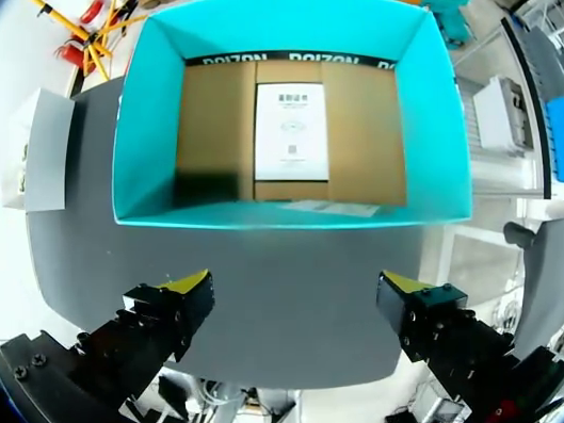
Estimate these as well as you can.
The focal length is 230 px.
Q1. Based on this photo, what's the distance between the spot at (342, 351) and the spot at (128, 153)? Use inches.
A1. Estimated: 19 in.

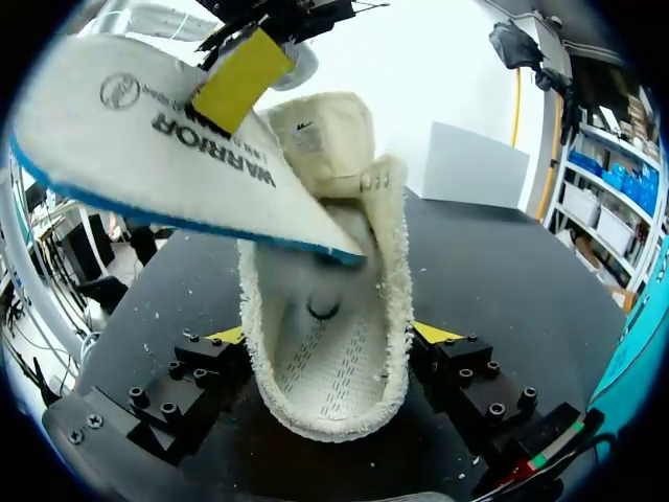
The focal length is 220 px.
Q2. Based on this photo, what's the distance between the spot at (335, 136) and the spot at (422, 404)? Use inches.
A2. Estimated: 6 in.

